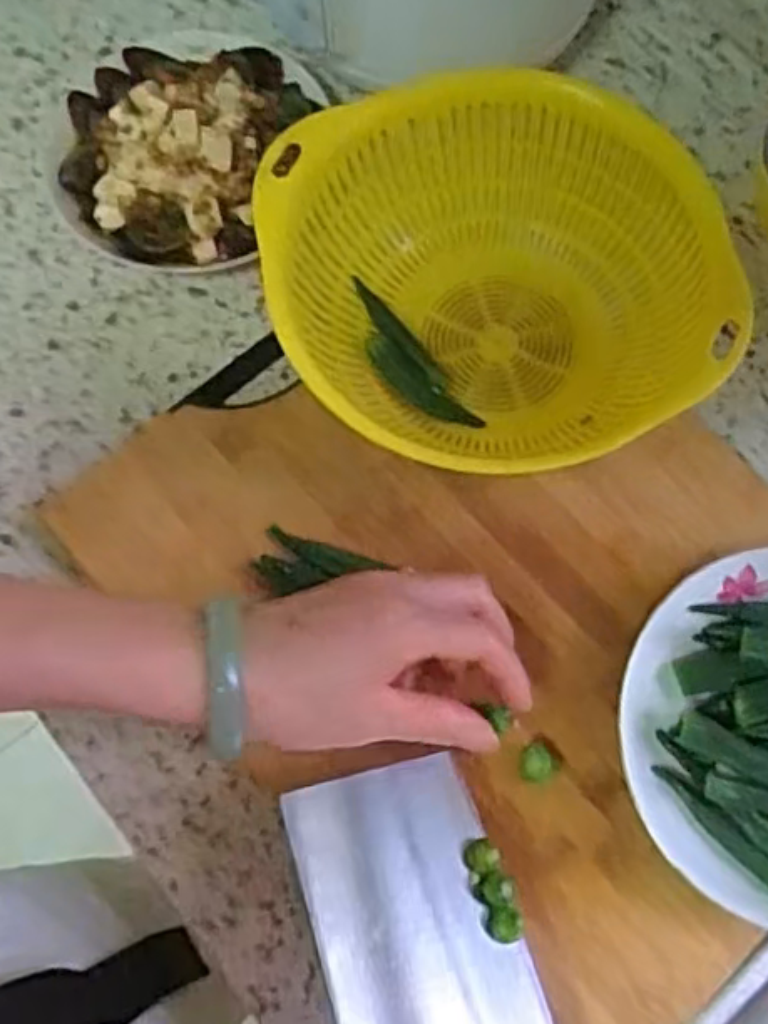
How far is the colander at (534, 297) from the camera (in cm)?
48.8
